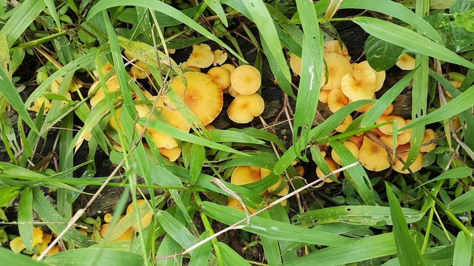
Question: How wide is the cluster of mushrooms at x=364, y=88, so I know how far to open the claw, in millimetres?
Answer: I'd say 114 mm.

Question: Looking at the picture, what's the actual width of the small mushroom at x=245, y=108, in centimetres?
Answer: 3.4 cm

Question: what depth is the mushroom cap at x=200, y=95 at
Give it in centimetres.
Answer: It's 36.7 cm away.

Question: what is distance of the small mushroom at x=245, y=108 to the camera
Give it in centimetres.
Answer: That's 37.5 cm.

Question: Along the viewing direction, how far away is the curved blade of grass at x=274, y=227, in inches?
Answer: About 11.5 in from the camera.

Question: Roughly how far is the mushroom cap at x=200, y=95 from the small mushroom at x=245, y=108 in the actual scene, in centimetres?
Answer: About 4.2 cm, straight-line.

